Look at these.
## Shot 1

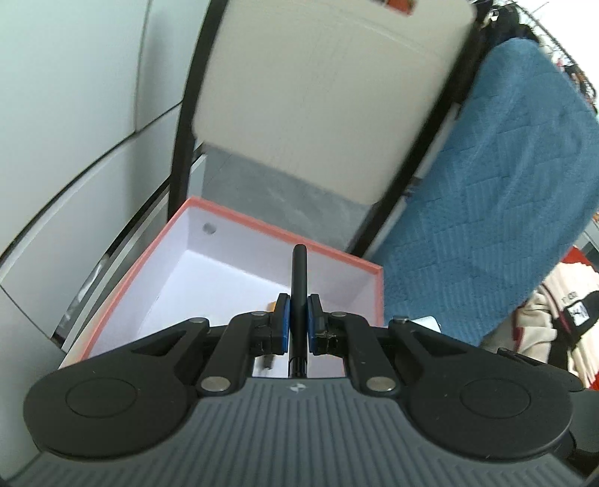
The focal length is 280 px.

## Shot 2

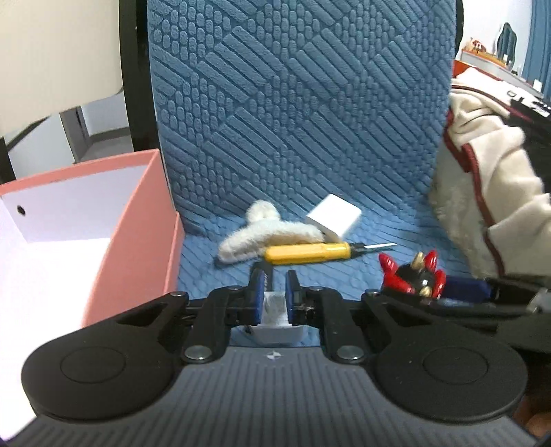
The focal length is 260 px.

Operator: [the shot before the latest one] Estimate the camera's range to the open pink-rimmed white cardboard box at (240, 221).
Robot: 40.4 centimeters
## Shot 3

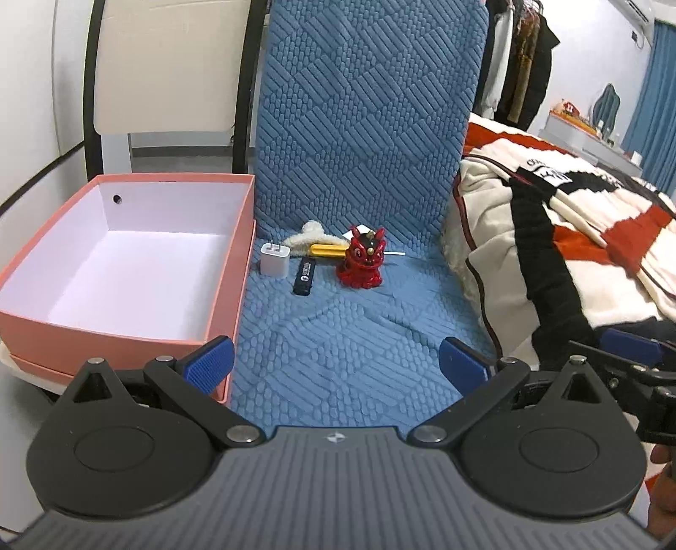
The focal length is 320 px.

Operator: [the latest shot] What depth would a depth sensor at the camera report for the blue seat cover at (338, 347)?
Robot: 39.4 centimeters
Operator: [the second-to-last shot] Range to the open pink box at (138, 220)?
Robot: 17.9 centimeters
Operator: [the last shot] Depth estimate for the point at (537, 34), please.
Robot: 112.3 centimeters
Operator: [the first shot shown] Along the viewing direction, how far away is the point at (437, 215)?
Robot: 36.7 centimeters
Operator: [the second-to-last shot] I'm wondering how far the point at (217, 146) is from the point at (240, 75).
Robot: 7.8 centimeters
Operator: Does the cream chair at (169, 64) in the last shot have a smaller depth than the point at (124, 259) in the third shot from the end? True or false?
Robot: True
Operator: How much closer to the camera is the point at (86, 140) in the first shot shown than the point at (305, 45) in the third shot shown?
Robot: 8.7 centimeters
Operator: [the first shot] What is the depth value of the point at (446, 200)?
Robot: 35.2 centimeters
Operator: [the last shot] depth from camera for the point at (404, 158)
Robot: 51.8 centimeters
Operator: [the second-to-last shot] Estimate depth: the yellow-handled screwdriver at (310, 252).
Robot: 27.7 centimeters
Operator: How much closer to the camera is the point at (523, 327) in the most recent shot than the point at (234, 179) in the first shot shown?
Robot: 97.0 centimeters
